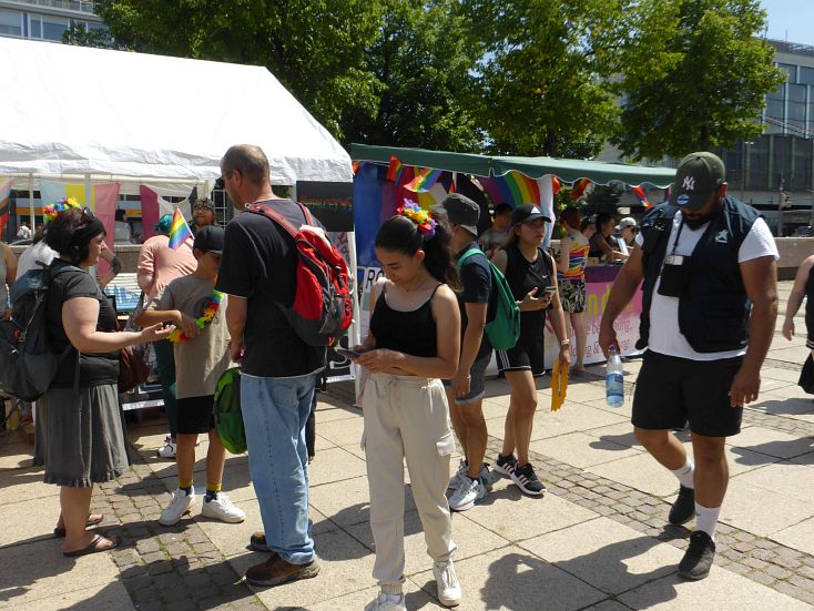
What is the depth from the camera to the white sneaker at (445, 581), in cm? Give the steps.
Edge pixels: (442, 561), (451, 607)
Actual size parallel to the image plane ~ 19.6 cm
Size in pixels = sqrt((451 - 442)**2 + (607 - 561)**2) = 47 px
Focal length ~ 700 px
Depth = focal length * actual size / size in pixels = 700 * 19.6 / 47 = 291.9 cm
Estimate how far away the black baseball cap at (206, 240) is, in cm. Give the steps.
Edge pixels: (194, 239), (224, 239)
Actual size parallel to the image plane ~ 15.2 cm
Size in pixels = 224 - 194 = 30 px
Depth = focal length * actual size / size in pixels = 700 * 15.2 / 30 = 354.7 cm
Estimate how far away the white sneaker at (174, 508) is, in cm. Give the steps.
Edge pixels: (192, 486), (169, 526)
Actual size parallel to the image plane ~ 23.6 cm
Size in pixels = sqrt((192 - 169)**2 + (526 - 486)**2) = 46 px
Depth = focal length * actual size / size in pixels = 700 * 23.6 / 46 = 359.1 cm
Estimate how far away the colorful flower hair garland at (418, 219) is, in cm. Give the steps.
Edge pixels: (402, 205), (435, 232)
Actual size parallel to the image plane ~ 16.6 cm
Size in pixels = sqrt((435 - 402)**2 + (232 - 205)**2) = 43 px
Depth = focal length * actual size / size in pixels = 700 * 16.6 / 43 = 270.2 cm
